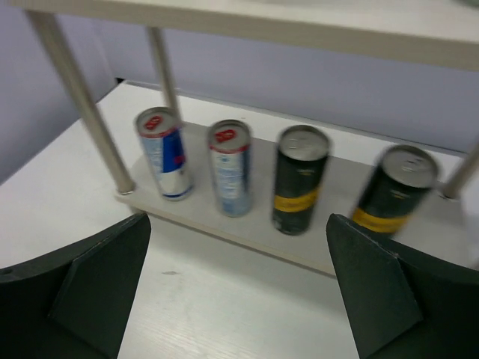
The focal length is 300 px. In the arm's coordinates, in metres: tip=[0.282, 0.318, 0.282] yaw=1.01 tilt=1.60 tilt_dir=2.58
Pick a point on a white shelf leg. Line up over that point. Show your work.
White shelf leg: pixel (43, 22)
Where the gripper would land: (247, 352)
Offset right in the image ≈ -0.173 m
Offset up in the image ≈ 0.195 m
Image right, in the arm's axes = (cos(yaw), sin(yaw)) = (cos(1.01), sin(1.01)) = (0.532, 0.847)
Image up, in the arm's axes = (-sin(yaw), cos(yaw)) = (-0.847, 0.532)
Move = offset right × image right + offset up × image up = -0.173 × (0.532, 0.847) + 0.195 × (-0.847, 0.532) = (-0.257, -0.043) m
New position = tip + move = (0.282, 0.318) + (-0.257, -0.043) = (0.025, 0.275) m
Length of the move = √((-0.257)² + (-0.043)²) = 0.261 m
Lined up already (within 0.02 m)? 0.261 ≥ 0.02, so no
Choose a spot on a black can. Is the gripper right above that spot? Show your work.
Black can: pixel (406, 172)
Where the gripper would land: (247, 352)
Offset right in the image ≈ 0.151 m
Offset up in the image ≈ 0.100 m
Image right, in the arm's axes = (cos(yaw), sin(yaw)) = (cos(1.01), sin(1.01)) = (0.532, 0.847)
Image up, in the arm's axes = (-sin(yaw), cos(yaw)) = (-0.847, 0.532)
Move = offset right × image right + offset up × image up = 0.151 × (0.532, 0.847) + 0.100 × (-0.847, 0.532) = (-0.004, 0.181) m
New position = tip + move = (0.282, 0.318) + (-0.004, 0.181) = (0.278, 0.499) m
Length of the move = √((-0.004)² + 0.181²) = 0.181 m
Lined up (within 0.02 m)? 0.181 ≥ 0.02, so no
